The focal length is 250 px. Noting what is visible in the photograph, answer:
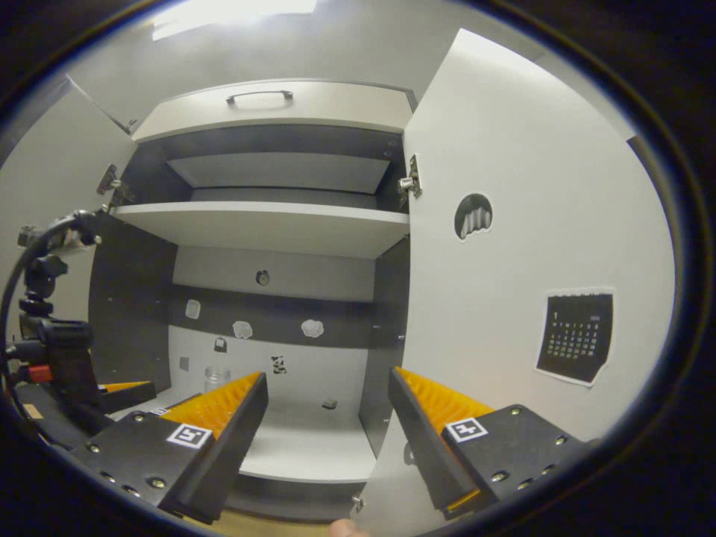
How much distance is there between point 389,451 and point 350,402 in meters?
0.315

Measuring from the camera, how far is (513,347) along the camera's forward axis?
0.104 meters

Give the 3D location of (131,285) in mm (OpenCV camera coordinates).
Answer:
(-425, 34, 302)

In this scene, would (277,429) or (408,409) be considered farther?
(277,429)

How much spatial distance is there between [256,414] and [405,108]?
1.581ft

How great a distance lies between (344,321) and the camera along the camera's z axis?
0.544 metres

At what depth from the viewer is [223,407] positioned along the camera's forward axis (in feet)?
0.275

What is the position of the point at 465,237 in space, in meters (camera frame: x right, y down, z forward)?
(0.083, -0.027, 0.169)

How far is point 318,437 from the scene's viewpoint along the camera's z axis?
365 millimetres

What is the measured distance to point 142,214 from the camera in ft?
0.818

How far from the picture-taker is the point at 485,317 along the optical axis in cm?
13.5

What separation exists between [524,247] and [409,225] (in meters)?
0.211

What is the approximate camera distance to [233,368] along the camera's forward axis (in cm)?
47.4

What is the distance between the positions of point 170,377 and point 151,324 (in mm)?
201

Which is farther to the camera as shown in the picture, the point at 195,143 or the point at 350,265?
the point at 350,265

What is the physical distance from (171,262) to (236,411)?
1.860 ft

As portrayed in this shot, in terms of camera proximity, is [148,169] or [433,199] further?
[148,169]

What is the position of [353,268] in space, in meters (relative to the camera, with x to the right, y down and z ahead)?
(-0.011, -0.001, 0.568)

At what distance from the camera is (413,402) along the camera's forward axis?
0.101m

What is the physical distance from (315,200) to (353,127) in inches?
11.17

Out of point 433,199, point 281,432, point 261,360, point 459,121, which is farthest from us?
point 261,360

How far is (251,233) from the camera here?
0.371 m

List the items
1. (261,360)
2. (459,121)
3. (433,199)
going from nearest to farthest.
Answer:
(459,121) < (433,199) < (261,360)
